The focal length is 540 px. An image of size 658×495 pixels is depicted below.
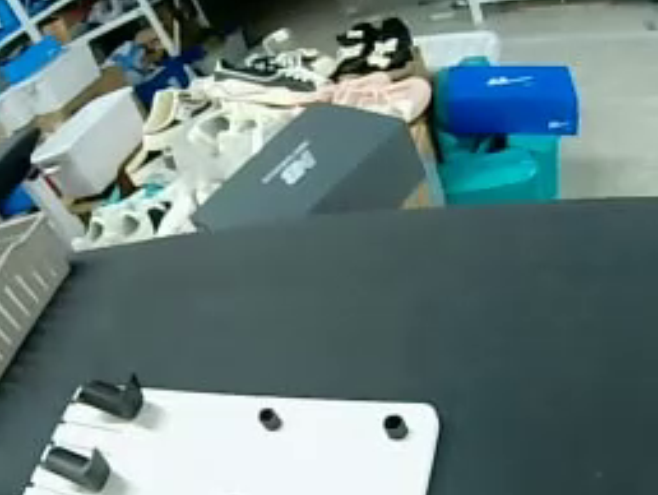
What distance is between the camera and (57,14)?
3489 millimetres

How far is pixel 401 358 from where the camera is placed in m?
0.332

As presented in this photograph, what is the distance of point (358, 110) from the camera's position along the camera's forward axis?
885mm

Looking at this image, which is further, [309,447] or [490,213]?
[490,213]

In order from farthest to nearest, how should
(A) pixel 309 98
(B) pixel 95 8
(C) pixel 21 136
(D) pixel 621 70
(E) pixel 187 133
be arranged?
(B) pixel 95 8 → (D) pixel 621 70 → (C) pixel 21 136 → (A) pixel 309 98 → (E) pixel 187 133

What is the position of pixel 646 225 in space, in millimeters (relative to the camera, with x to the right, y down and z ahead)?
(229, -23, 341)

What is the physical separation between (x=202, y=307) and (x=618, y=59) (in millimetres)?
2297

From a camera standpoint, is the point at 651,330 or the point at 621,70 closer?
the point at 651,330

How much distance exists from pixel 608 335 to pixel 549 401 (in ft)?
0.194

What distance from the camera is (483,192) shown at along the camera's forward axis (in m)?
1.188

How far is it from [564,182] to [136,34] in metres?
3.142

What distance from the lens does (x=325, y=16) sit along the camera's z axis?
361.8cm

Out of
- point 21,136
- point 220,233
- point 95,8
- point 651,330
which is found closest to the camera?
point 651,330

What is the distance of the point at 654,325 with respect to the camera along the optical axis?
0.282m

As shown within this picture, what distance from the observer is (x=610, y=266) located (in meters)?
0.327

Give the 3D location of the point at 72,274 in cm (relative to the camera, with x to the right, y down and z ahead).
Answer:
(-30.3, 2.5, 58.7)

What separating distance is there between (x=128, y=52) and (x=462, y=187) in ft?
9.289

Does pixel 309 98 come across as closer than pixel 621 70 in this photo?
Yes

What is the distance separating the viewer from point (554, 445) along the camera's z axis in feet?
0.830

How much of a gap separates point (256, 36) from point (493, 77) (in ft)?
9.623

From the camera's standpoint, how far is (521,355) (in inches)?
11.90

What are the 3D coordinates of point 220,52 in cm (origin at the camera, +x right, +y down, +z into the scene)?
(-74.5, -142.0, 363.7)

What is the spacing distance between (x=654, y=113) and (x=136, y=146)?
74.04 inches
